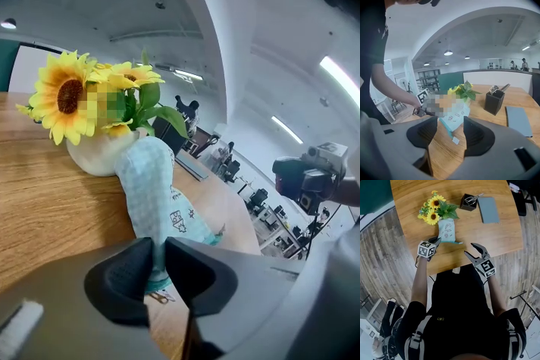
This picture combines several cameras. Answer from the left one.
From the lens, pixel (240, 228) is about 12.9 inches away.
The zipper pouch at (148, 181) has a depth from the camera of 4.9 inches.
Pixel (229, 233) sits 10.3 inches from the camera.
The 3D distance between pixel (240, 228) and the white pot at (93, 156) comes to 16.0 inches.
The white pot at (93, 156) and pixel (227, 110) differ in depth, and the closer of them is the white pot at (93, 156).
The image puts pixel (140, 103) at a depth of 5.7 inches.
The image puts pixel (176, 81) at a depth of 157.0 inches.
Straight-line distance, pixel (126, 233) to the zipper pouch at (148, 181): 2.5 inches.
